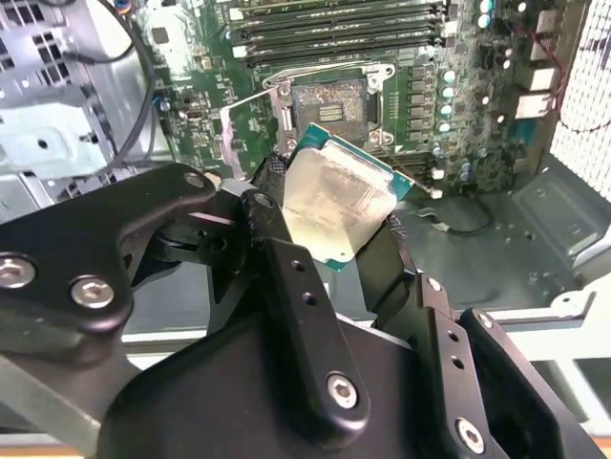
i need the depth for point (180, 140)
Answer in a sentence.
In this image, the depth of point (180, 140) is roughly 327 millimetres.
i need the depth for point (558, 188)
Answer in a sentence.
The depth of point (558, 188) is 266 millimetres.
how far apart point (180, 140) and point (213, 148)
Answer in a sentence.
A straight line from point (180, 140) to point (213, 148) would be 28 millimetres long.
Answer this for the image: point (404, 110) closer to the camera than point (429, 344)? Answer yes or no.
no
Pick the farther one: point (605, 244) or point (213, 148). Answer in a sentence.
Looking at point (605, 244) and point (213, 148), the one further back is point (213, 148).
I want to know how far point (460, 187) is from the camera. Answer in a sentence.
Point (460, 187) has a depth from the camera of 347 millimetres.
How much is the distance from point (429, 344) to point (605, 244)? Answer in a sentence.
Measured in 3D, the distance from point (429, 344) to point (605, 244) is 198 millimetres.
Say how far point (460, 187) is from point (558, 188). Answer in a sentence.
Going straight from point (460, 187) to point (558, 188) covers 90 millimetres.
